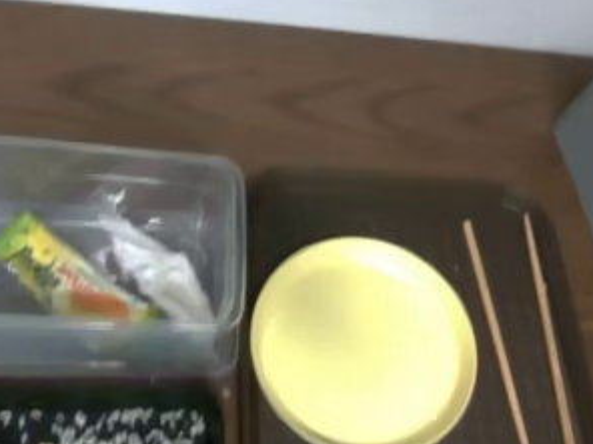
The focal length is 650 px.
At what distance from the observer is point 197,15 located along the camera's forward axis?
676mm

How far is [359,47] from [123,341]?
0.41 metres

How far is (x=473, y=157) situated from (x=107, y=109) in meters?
0.35

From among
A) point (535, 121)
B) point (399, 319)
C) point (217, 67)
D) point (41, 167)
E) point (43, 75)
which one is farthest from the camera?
point (535, 121)

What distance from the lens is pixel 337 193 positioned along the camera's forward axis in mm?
599

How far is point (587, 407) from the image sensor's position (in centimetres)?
54.0

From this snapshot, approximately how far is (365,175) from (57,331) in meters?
0.31

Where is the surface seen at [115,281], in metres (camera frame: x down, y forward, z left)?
(0.046, 0.499, 0.138)

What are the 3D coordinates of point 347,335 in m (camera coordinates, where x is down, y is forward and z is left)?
(0.093, 0.529, -0.042)

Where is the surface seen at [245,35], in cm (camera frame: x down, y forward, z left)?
(-18.9, 67.7, 5.2)

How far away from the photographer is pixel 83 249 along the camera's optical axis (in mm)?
520

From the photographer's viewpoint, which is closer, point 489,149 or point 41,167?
point 41,167

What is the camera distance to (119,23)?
65.3 cm

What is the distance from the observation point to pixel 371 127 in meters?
0.65

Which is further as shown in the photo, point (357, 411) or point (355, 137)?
point (355, 137)

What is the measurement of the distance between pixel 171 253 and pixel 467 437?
0.908ft

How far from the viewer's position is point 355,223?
58.7cm

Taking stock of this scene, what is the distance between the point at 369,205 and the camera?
59.9cm

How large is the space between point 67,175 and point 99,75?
0.17 metres

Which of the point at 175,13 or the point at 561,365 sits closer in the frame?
the point at 561,365

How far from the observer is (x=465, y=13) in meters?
0.70

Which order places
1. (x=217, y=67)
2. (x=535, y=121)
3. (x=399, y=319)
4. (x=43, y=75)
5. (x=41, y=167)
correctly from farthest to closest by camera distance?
(x=535, y=121) → (x=217, y=67) → (x=43, y=75) → (x=399, y=319) → (x=41, y=167)

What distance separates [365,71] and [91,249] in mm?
337
